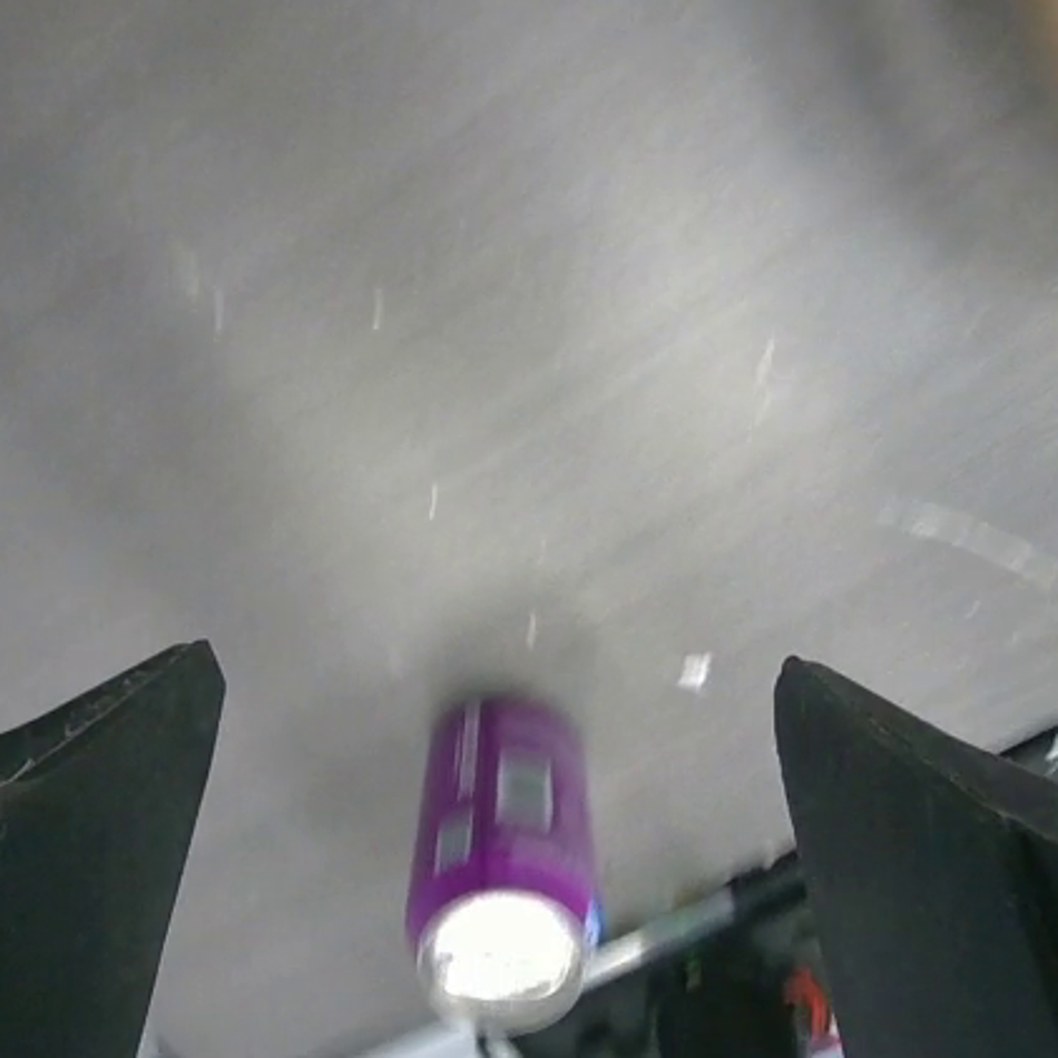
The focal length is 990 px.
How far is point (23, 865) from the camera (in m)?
0.089
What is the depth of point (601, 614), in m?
0.390
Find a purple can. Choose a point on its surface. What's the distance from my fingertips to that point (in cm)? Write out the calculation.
Where the fingertips would meet: pixel (495, 667), depth ~ 14.9 cm
Purple can: pixel (501, 916), depth ~ 30.5 cm
Forward = object depth - fingertip depth = 30.5 - 14.9 = 15.6 cm
Right of the fingertips ~ 0.0 cm
Down from the fingertips ~ 9.5 cm
Straight-line distance = sqrt(forward**2 + right**2 + down**2) = sqrt(15.6**2 + 0.0**2 + 9.5**2) = 18.3 cm
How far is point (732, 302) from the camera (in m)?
0.344
